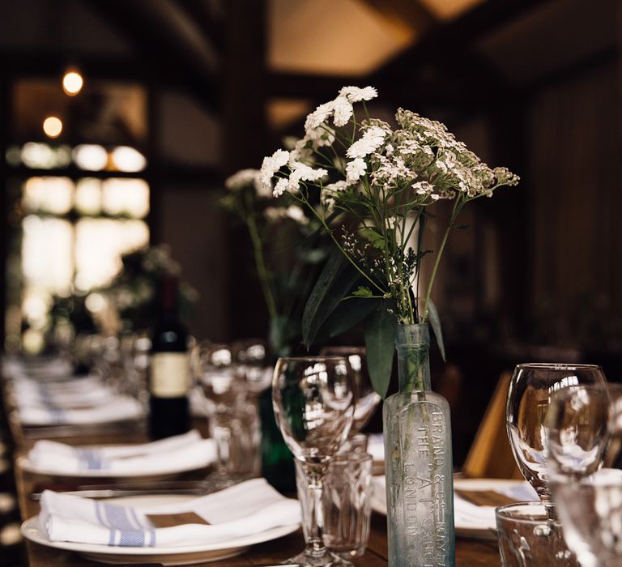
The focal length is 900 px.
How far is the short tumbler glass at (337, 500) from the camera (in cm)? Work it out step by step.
Edge pixels: (341, 453), (341, 561)
Actual span ≈ 12.3 cm
Span in the image = 561 - 453 = 108 px
Depth = focal length * actual span / span in the image = 900 * 12.3 / 108 = 102.5 cm
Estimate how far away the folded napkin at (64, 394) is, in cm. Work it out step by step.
Edge pixels: (14, 396), (113, 390)
Actual span ≈ 31.2 cm
Span in the image = sqrt((113 - 14)^2 + (396 - 390)^2) = 99 px
Depth = focal length * actual span / span in the image = 900 * 31.2 / 99 = 283.6 cm
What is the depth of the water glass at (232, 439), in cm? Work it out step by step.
Edge pixels: (232, 406), (238, 482)
Actual span ≈ 12.2 cm
Span in the image = sqrt((238 - 232)^2 + (482 - 406)^2) = 76 px
Depth = focal length * actual span / span in the image = 900 * 12.2 / 76 = 144.5 cm
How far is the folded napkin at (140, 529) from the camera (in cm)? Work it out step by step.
Edge pixels: (40, 523), (300, 508)
Actual span ≈ 30.1 cm
Span in the image = sqrt((300 - 40)^2 + (523 - 508)^2) = 260 px
Depth = focal length * actual span / span in the image = 900 * 30.1 / 260 = 104.2 cm
